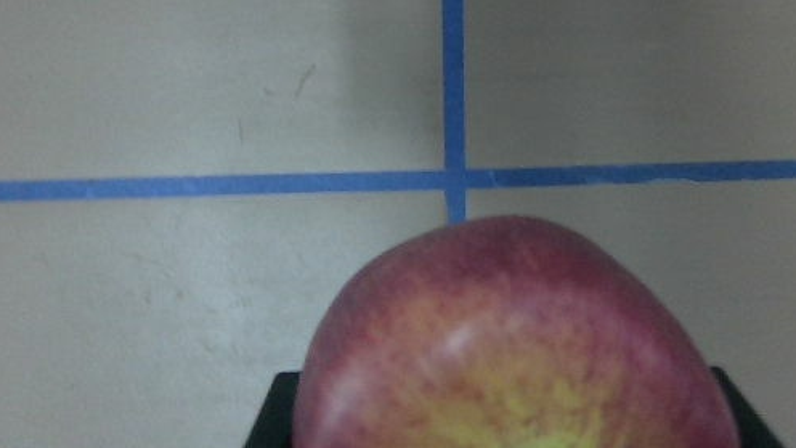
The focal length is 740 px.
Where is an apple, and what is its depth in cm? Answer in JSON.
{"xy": [491, 368], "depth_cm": 12.5}
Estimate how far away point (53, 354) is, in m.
0.355
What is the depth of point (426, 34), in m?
0.347
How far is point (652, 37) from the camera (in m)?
0.358
